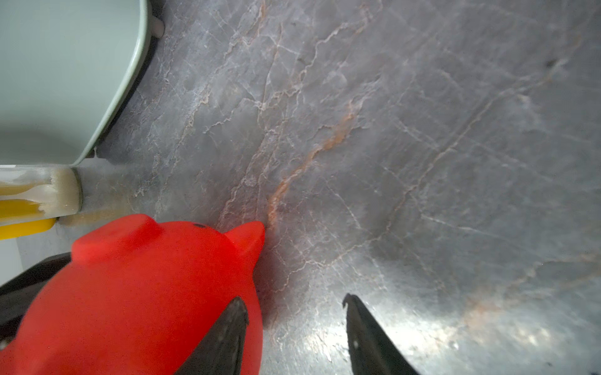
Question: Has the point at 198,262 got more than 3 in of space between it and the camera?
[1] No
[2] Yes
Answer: 2

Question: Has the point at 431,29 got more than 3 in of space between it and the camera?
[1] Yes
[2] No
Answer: 1

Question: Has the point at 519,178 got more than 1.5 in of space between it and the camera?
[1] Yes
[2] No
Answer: 1

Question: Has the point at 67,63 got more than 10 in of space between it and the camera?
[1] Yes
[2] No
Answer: 2

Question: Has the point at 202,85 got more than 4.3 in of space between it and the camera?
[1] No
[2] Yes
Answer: 2

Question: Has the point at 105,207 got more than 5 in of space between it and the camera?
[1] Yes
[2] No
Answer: 1

